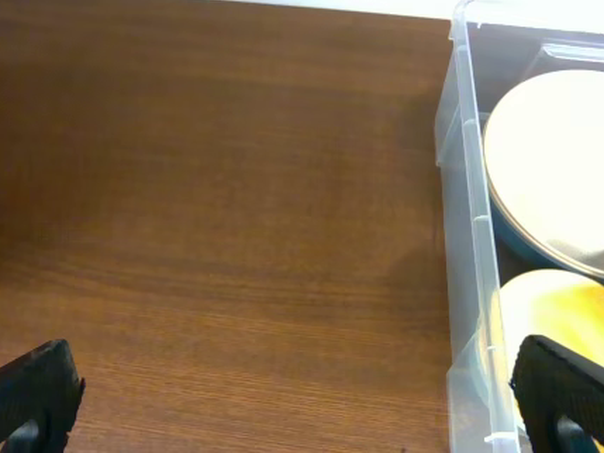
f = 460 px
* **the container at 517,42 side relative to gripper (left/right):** right
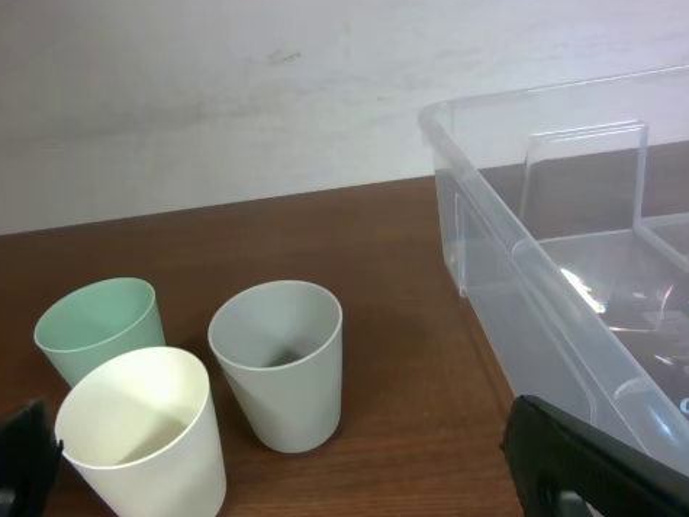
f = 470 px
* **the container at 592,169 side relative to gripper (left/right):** right
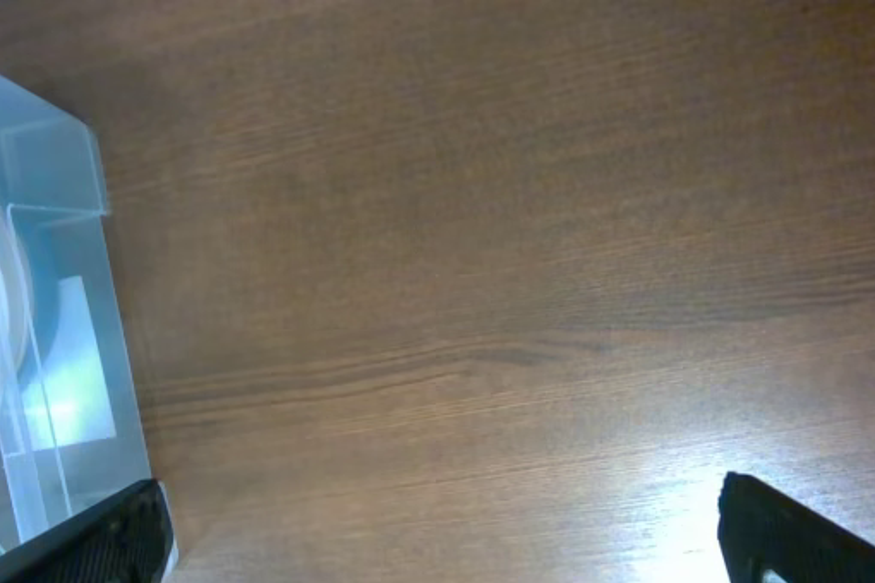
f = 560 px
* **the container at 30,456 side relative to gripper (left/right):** left
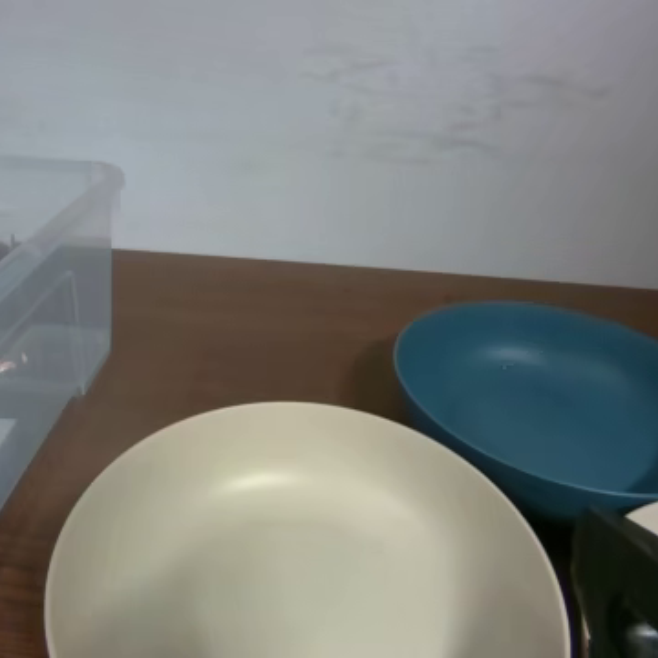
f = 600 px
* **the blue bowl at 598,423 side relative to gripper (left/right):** right
